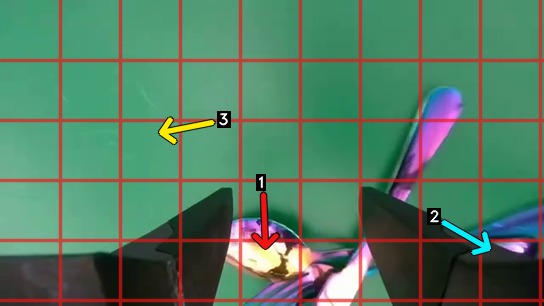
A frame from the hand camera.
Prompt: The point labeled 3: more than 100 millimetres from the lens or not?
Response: yes

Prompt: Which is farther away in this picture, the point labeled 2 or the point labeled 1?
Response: Probably the point labeled 1.

